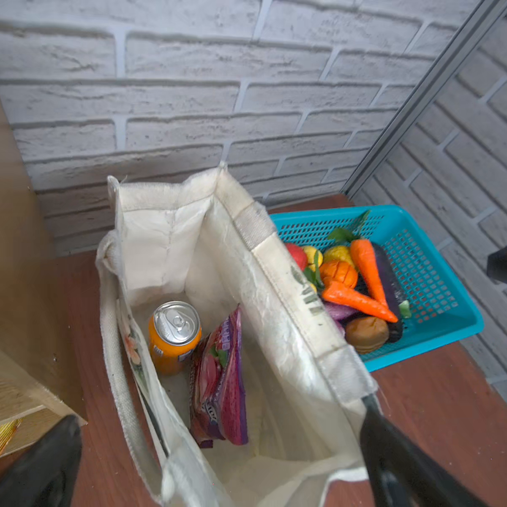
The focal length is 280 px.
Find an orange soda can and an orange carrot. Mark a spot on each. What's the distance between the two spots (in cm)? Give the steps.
Orange soda can: pixel (174, 326), depth ≈ 33.6 cm
Orange carrot: pixel (340, 294), depth ≈ 47.4 cm
Difference in the image plane ≈ 25.4 cm
Depth difference = 47.4 − 33.6 = 13.8 cm
Straight-line distance = √(difference in the image plane² + depth difference²) = √(25.4² + 13.8²) = 28.9 cm
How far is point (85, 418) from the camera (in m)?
0.356
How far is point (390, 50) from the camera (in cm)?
48.5
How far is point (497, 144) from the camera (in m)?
0.511
